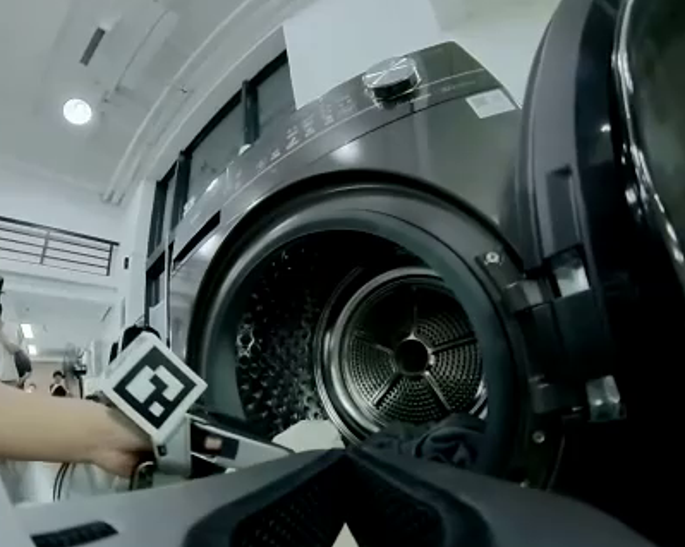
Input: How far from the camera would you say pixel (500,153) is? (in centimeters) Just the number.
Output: 20.0
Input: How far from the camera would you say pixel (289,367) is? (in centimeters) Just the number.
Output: 67.7
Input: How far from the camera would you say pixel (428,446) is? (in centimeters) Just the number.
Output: 26.9
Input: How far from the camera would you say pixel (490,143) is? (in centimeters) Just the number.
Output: 20.7
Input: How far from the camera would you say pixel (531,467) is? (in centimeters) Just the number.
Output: 13.4
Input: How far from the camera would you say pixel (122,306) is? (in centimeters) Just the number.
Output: 337.6
